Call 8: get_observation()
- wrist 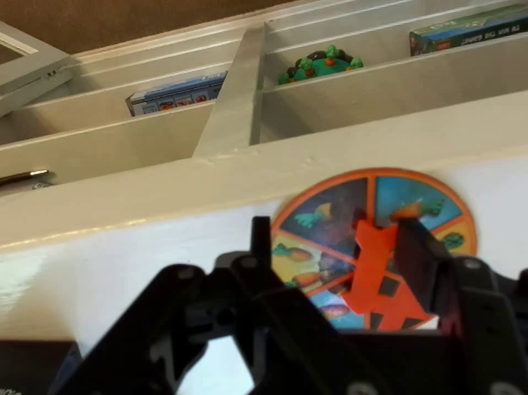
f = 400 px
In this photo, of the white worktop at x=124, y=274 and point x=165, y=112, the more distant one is point x=165, y=112.
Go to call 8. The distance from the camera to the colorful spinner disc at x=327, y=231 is 0.175 m.
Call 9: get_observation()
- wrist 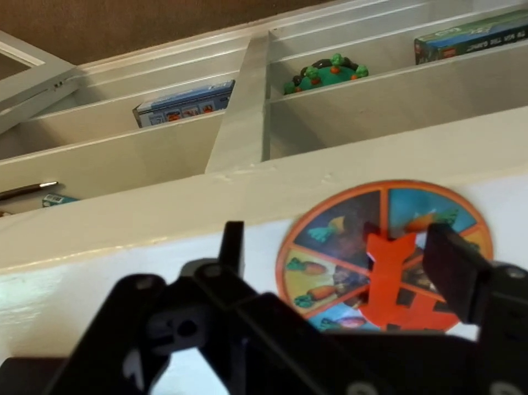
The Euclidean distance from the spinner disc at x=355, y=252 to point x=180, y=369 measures 0.118 m.
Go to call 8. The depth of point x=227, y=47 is 1.052 m.
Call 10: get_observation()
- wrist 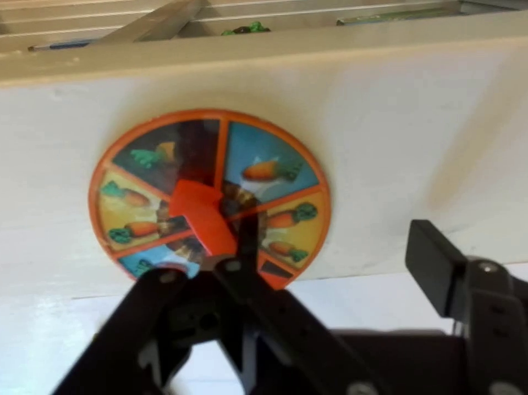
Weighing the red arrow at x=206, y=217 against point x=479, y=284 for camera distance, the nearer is point x=479, y=284.
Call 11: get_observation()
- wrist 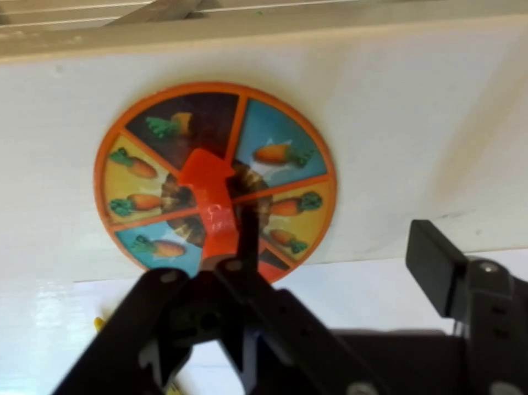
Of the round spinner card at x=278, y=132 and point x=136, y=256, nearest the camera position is the round spinner card at x=278, y=132.
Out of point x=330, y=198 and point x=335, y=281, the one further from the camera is point x=335, y=281.
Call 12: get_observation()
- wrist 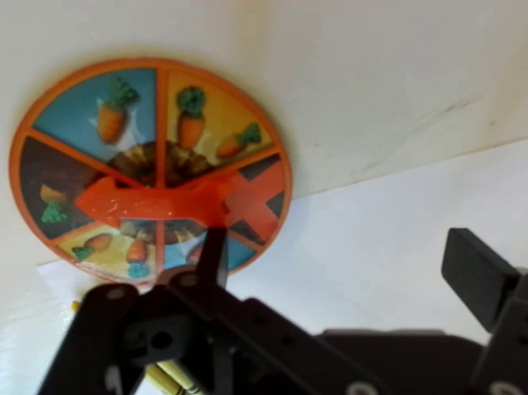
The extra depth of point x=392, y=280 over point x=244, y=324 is 0.107 m.
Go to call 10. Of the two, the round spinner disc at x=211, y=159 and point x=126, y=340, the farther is the round spinner disc at x=211, y=159.
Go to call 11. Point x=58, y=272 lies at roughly 0.181 m from the camera.
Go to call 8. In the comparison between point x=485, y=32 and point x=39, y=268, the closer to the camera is point x=39, y=268.
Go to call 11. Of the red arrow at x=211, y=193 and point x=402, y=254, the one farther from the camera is point x=402, y=254.
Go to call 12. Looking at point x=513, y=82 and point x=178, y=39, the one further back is point x=513, y=82.
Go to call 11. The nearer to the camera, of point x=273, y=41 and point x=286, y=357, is point x=286, y=357.
